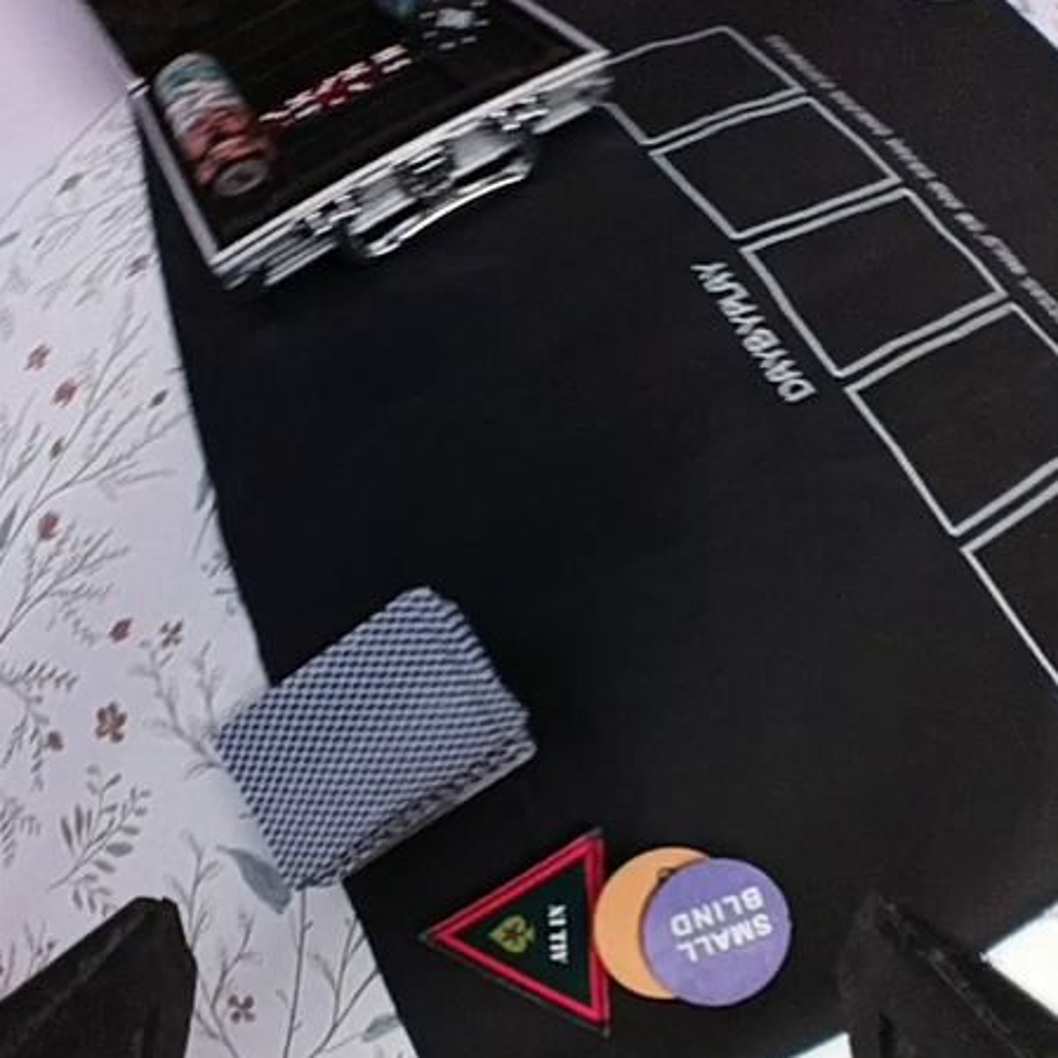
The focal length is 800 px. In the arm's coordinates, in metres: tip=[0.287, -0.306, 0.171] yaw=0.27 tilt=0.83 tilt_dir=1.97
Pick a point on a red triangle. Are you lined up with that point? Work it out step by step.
Red triangle: at (585, 851)
Spot straight below the gripper: (590, 889)
Offset right in the picture ≈ -0.002 m
Offset up in the picture ≈ 0.012 m
Picture right, in the arm's axes = (cos(yaw), sin(yaw)) = (cos(0.27), sin(0.27)) = (0.964, 0.267)
Picture up, in the arm's axes = (-sin(yaw), cos(yaw)) = (-0.267, 0.964)
Move = offset right × picture right + offset up × picture up = -0.002 × (0.964, 0.267) + 0.012 × (-0.267, 0.964) = (-0.005, 0.011) m
Target = tip + move = (0.287, -0.306) + (-0.005, 0.011) = (0.282, -0.295) m
Length of the move = √((-0.005)² + 0.011²) = 0.012 m
Lined up (within 0.02 m)? 0.012 < 0.02, so yes
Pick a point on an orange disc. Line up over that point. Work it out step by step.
Orange disc: at (632, 884)
Spot straight below the gripper: (590, 889)
Offset right in the picture ≈ 0.013 m
Offset up in the picture ≈ 0.002 m
Picture right, in the arm's axes = (cos(yaw), sin(yaw)) = (cos(0.27), sin(0.27)) = (0.964, 0.267)
Picture up, in the arm's axes = (-sin(yaw), cos(yaw)) = (-0.267, 0.964)
Move = offset right × picture right + offset up × picture up = 0.013 × (0.964, 0.267) + 0.002 × (-0.267, 0.964) = (0.012, 0.005) m
Target = tip + move = (0.287, -0.306) + (0.012, 0.005) = (0.299, -0.301) m
Length of the move = √(0.012² + 0.005²) = 0.013 m
Lined up already (within 0.02 m)? 0.013 < 0.02, so yes
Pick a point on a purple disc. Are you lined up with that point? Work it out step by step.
Purple disc: at (717, 931)
Spot straight below the gripper: (590, 889)
Offset right in the picture ≈ 0.039 m
Offset up in the picture ≈ -0.015 m
Picture right, in the arm's axes = (cos(yaw), sin(yaw)) = (cos(0.27), sin(0.27)) = (0.964, 0.267)
Picture up, in the arm's axes = (-sin(yaw), cos(yaw)) = (-0.267, 0.964)
Move = offset right × picture right + offset up × picture up = 0.039 × (0.964, 0.267) + (-0.015) × (-0.267, 0.964) = (0.042, -0.004) m
Target = tip + move = (0.287, -0.306) + (0.042, -0.004) = (0.329, -0.310) m
Length of the move = √(0.042² + (-0.004)²) = 0.042 m
Lined up (within 0.02 m)? 0.042 ≥ 0.02, so no
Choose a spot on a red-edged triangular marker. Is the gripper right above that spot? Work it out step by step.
Red-edged triangular marker: at (524, 934)
Spot straight below the gripper: (590, 889)
Offset right in the picture ≈ -0.022 m
Offset up in the picture ≈ -0.015 m
Picture right, in the arm's axes = (cos(yaw), sin(yaw)) = (cos(0.27), sin(0.27)) = (0.964, 0.267)
Picture up, in the arm's axes = (-sin(yaw), cos(yaw)) = (-0.267, 0.964)
Move = offset right × picture right + offset up × picture up = -0.022 × (0.964, 0.267) + (-0.015) × (-0.267, 0.964) = (-0.017, -0.020) m
Target = tip + move = (0.287, -0.306) + (-0.017, -0.020) = (0.270, -0.326) m
Length of the move = √((-0.017)² + (-0.020)²) = 0.026 m
Lined up (within 0.02 m)? 0.026 ≥ 0.02, so no
